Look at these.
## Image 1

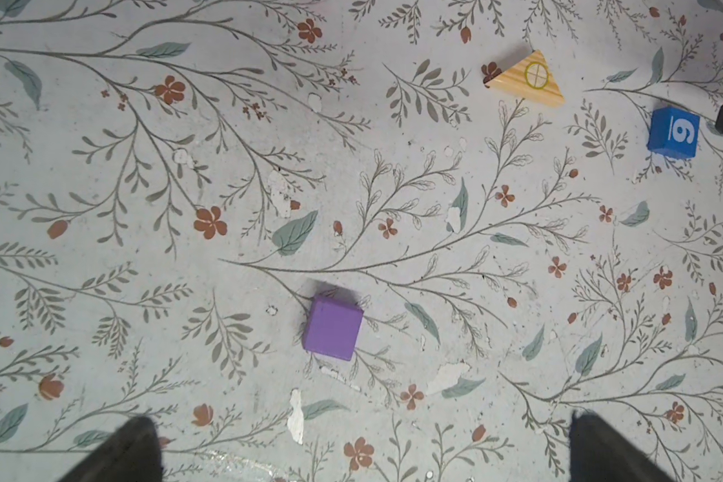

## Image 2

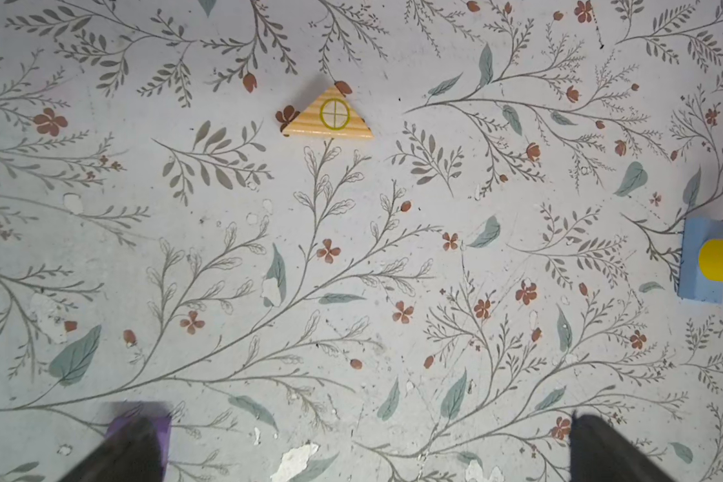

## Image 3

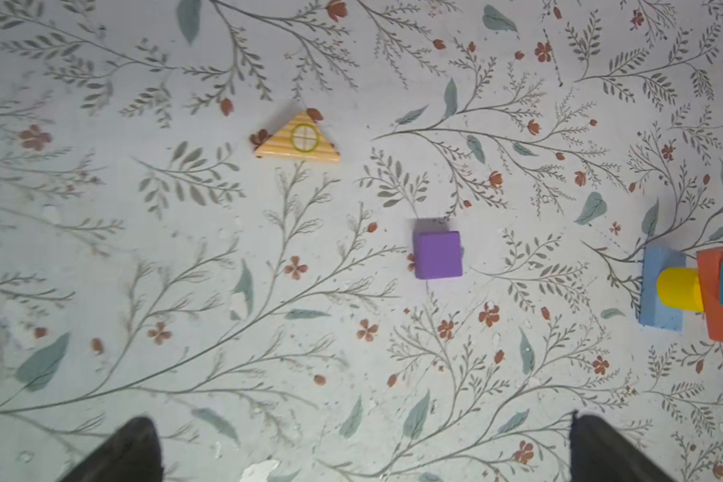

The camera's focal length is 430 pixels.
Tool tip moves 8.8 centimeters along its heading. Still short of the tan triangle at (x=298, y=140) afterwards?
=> yes
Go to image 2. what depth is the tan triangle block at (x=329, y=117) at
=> 26.2 centimeters
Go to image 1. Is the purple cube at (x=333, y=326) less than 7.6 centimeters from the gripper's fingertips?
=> no
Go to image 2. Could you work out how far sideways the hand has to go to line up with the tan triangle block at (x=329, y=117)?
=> 2.2 centimeters left
